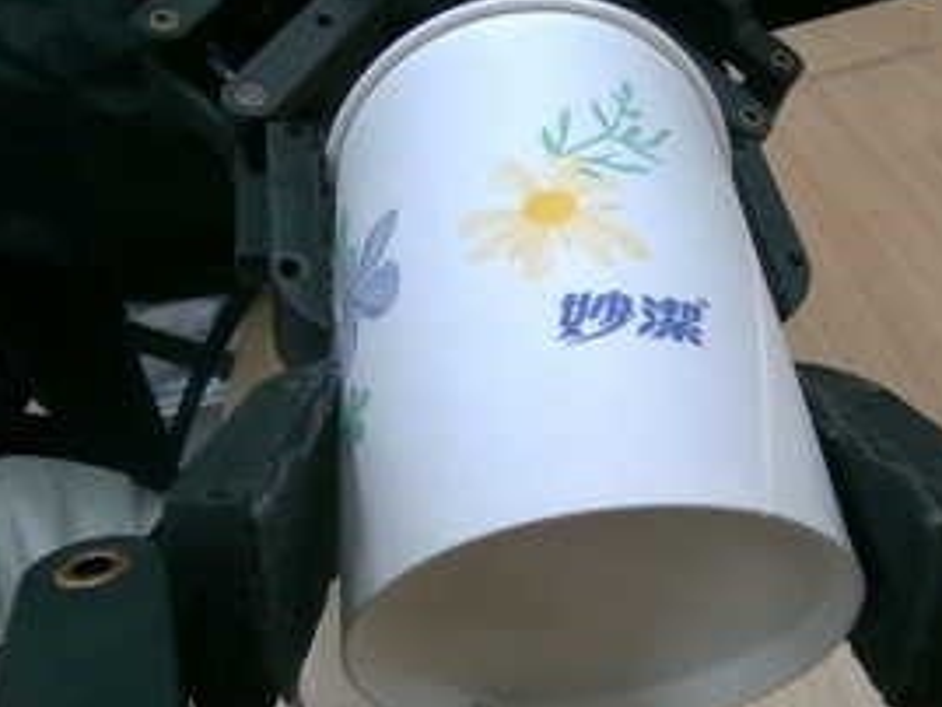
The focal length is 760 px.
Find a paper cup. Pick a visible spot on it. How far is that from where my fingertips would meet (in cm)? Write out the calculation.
Where the fingertips would meet: pixel (559, 422), depth ≈ 11.2 cm
Paper cup: pixel (600, 579), depth ≈ 7.6 cm
Ahead = object depth - fingertip depth = 7.6 - 11.2 = -3.6 cm
Right of the fingertips ≈ 0.1 cm
Down from the fingertips ≈ 1.3 cm
Total distance = sqrt(ahead^2 + right^2 + down^2) = sqrt((-3.6)^2 + 0.1^2 + 1.3^2) = 3.8 cm
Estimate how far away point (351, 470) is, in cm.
8.3
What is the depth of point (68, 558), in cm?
6.9
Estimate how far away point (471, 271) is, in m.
0.081
